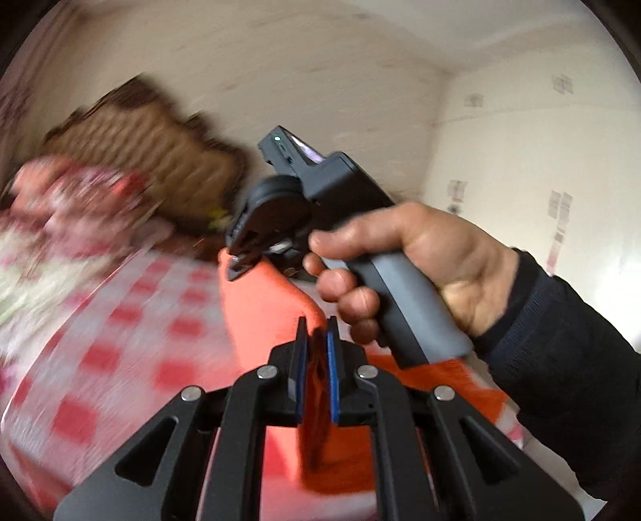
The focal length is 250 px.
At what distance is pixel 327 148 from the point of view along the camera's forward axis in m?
1.59

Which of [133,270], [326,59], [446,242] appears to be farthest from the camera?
[326,59]

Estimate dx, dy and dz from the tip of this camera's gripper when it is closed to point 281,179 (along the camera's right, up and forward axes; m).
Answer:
(-0.023, 0.084, 0.007)

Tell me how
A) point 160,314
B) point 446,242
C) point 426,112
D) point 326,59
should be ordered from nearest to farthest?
point 446,242 → point 160,314 → point 326,59 → point 426,112

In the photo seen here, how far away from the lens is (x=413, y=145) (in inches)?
67.00

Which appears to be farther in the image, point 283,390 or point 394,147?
point 394,147

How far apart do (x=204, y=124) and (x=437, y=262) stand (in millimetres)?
1749

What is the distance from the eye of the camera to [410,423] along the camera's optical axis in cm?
5.5

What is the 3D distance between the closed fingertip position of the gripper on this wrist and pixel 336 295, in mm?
22

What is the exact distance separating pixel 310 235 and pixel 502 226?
1323 millimetres

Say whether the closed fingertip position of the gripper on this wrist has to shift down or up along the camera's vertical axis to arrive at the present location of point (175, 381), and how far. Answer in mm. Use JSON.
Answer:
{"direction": "down", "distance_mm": 110}

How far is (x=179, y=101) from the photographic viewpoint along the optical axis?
124.6cm

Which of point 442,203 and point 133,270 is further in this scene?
point 442,203

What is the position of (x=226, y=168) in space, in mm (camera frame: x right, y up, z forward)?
(-601, 608, 1420)

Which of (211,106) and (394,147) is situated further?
(394,147)

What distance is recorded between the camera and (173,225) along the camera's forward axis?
142.0 centimetres

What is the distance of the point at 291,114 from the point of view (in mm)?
1467

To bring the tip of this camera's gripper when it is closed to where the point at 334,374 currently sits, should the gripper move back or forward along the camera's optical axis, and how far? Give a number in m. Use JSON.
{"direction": "back", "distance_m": 0.050}

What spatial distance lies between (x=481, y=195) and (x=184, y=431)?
1602mm

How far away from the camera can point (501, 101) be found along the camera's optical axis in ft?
3.28

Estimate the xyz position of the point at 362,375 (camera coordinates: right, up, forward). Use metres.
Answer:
(0.015, -0.038, 0.078)

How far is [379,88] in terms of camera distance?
1.50 meters

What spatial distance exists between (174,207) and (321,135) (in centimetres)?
110.8

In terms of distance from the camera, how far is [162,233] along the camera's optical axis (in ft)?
4.24

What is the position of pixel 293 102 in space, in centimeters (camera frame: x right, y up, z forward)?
(-18.5, 111.3, 143.9)

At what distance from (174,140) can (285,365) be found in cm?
174.2

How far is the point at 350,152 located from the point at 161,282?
5.091 feet
